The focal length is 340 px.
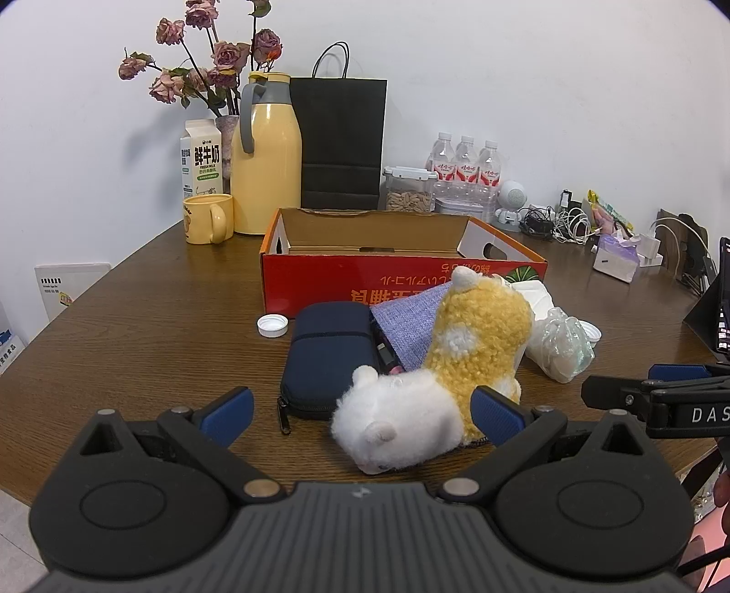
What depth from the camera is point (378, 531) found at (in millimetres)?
48

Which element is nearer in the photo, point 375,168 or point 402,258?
point 402,258

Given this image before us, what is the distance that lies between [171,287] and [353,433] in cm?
34.7

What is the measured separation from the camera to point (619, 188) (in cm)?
83.9

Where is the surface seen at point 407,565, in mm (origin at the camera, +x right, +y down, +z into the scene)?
(7, 39, 40)

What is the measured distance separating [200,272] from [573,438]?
1.563 ft

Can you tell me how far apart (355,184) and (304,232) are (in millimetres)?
249

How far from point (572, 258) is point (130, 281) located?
85.7cm

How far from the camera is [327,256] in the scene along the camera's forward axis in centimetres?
31.7

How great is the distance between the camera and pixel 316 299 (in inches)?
13.30

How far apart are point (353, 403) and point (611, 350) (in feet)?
1.129

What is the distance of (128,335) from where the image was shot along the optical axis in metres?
0.294

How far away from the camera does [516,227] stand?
84.0cm

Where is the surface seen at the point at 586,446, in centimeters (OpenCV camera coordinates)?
(5.7, 3.6, 6.7)

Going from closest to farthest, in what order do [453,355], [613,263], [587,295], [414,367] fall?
[453,355] → [414,367] → [587,295] → [613,263]

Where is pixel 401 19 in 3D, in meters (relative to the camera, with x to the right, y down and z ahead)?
(0.096, -0.708, 0.620)

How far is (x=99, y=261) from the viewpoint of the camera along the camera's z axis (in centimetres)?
84.7

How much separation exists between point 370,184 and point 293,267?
1.528 feet

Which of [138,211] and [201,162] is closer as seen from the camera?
[201,162]

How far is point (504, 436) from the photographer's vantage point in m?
0.107

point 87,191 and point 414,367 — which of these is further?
point 87,191

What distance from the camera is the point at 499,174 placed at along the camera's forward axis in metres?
0.776

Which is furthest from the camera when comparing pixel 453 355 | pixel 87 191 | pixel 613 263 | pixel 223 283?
pixel 87 191
